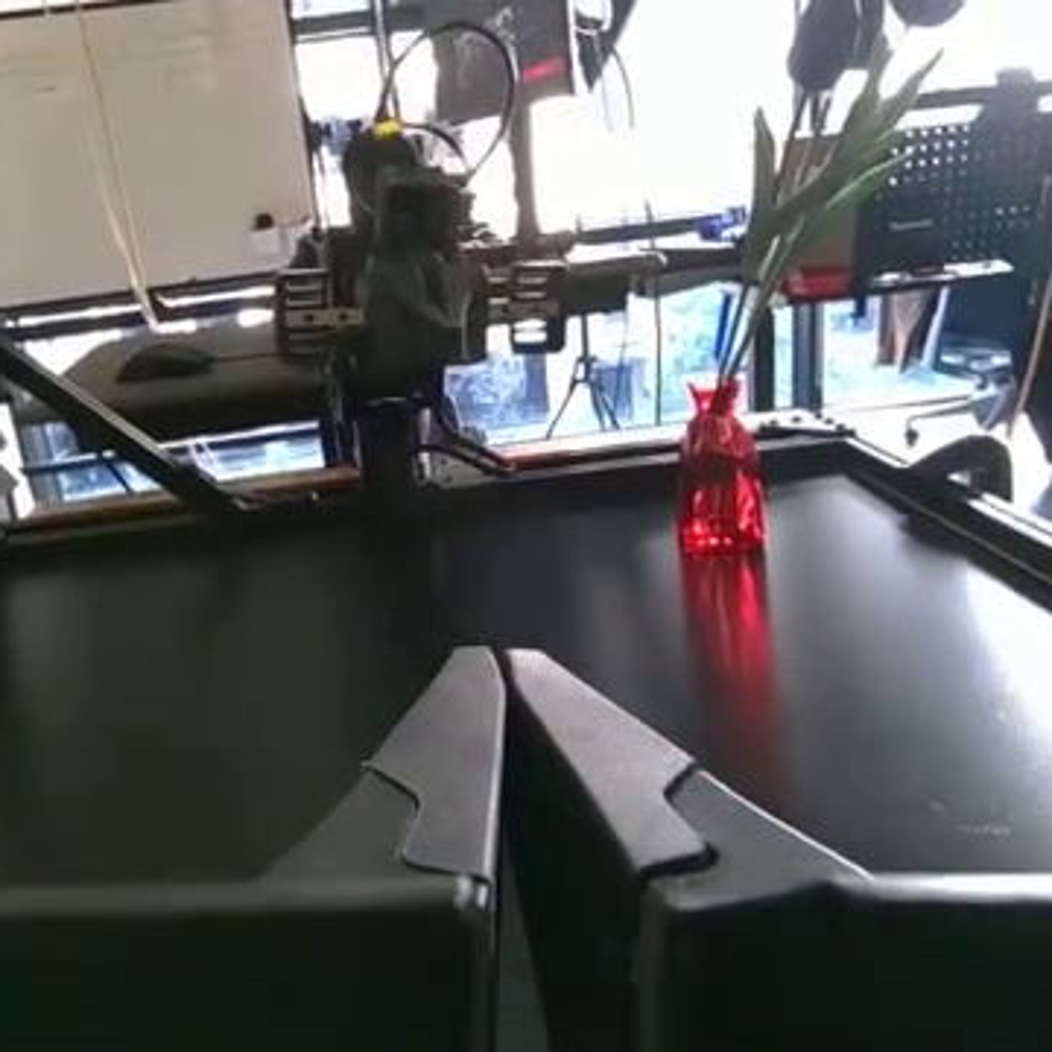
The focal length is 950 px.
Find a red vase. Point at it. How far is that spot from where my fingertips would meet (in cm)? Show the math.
Where the fingertips would meet: at (517, 689), depth ≈ 10.9 cm
Red vase: at (720, 477), depth ≈ 61.6 cm
Ahead = object depth − fingertip depth = 61.6 − 10.9 = 50.7 cm
Right of the fingertips ≈ 18.1 cm
Down from the fingertips ≈ -5.1 cm
Straight-line distance = √(ahead² + right² + down²) = √(50.7² + 18.1² + (-5.1)²) = 54.1 cm
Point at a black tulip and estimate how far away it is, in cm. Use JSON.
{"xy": [825, 42], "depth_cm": 47.8}
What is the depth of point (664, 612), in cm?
55.1
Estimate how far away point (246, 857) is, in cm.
38.1
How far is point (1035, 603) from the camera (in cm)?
51.1
